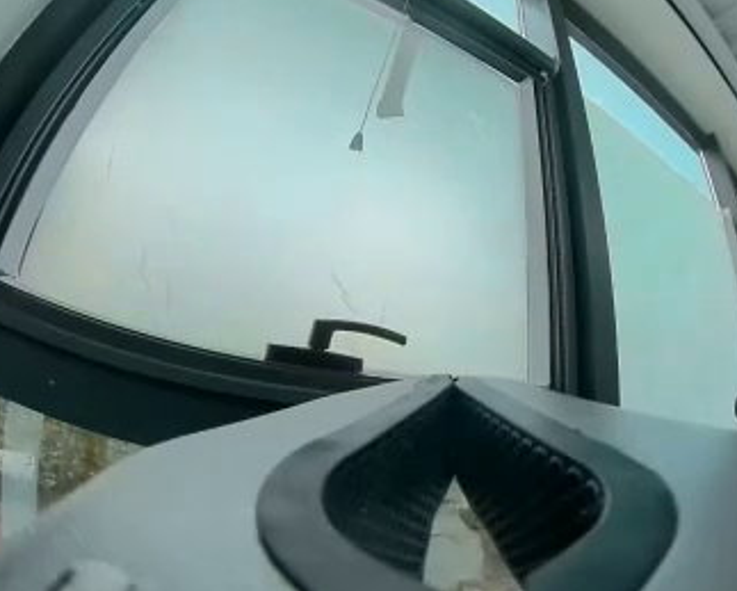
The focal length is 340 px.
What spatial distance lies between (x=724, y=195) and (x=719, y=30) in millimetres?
954

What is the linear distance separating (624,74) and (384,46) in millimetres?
1323

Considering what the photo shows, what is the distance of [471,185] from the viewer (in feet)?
1.909

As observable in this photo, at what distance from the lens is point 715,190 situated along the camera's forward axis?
4.207ft

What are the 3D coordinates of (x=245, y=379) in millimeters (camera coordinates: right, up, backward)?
(-122, -85, -351)

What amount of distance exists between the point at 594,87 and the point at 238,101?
3.803ft

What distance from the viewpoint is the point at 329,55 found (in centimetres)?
50.2

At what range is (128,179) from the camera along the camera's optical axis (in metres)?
0.382

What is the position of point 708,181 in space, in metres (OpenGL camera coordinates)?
(1.969, 0.560, -1.317)

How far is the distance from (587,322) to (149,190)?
670mm

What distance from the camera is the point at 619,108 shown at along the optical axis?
3.142 ft

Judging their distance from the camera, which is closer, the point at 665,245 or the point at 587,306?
the point at 587,306

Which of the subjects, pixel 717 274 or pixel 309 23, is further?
pixel 717 274

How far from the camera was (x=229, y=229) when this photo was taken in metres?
0.424

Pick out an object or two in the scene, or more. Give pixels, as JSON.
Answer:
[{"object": "thin cord", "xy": [379, 81]}]

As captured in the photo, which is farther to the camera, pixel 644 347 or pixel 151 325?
pixel 644 347

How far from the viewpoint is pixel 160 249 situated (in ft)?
1.286

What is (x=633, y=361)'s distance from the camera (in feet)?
2.185
